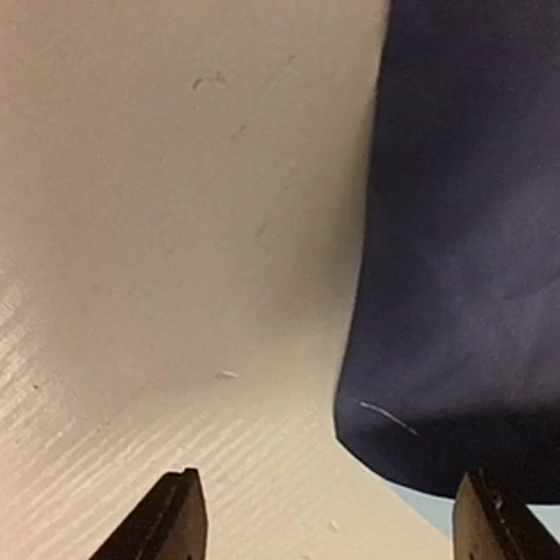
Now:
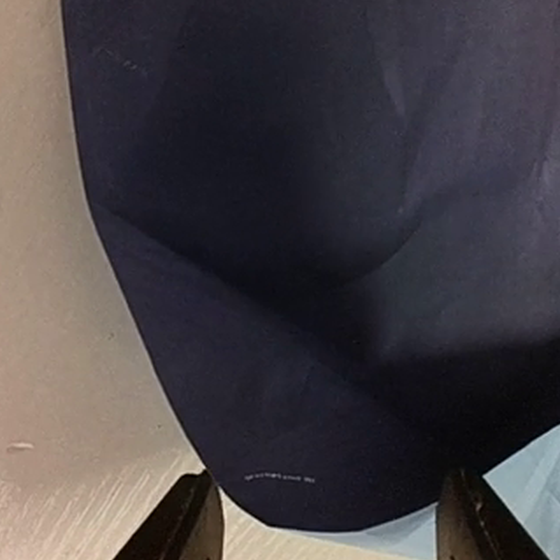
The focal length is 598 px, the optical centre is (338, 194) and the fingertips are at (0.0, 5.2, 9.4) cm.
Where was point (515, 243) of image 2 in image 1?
out of view
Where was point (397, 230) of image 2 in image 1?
[555, 267]
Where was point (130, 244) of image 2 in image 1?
[382, 230]
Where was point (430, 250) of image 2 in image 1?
out of view
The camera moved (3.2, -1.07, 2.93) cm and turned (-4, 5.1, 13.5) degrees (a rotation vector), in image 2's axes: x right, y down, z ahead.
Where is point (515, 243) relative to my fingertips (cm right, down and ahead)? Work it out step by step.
Same point in image 1: out of view, so can't triangulate
Depth: about 13.9 cm
Right of the camera: about 4.3 cm
Down from the camera: about 1.2 cm
From the fingertips = (right, down, depth) - fingertips = (4.3, 1.2, 13.9) - (0.0, 5.2, 9.4) = (4.3, -4.0, 4.5) cm
Would closing now pinch that exact spot? no
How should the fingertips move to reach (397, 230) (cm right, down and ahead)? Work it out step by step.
Same point in image 1: (555, 267)
Lens distortion: too large to triangulate
Depth: about 11.9 cm
Right of the camera = (x - centre x) * depth / focal length = (397 - 338) * 11.9 / 598 = 1.2 cm
Down from the camera = (y - centre y) * depth / focal length = (230 - 194) * 11.9 / 598 = 0.7 cm
From the fingertips = (right, down, depth) - fingertips = (1.2, 0.7, 11.9) - (0.0, 5.2, 9.4) = (1.2, -4.5, 2.5) cm
Would closing now pinch that exact spot? no
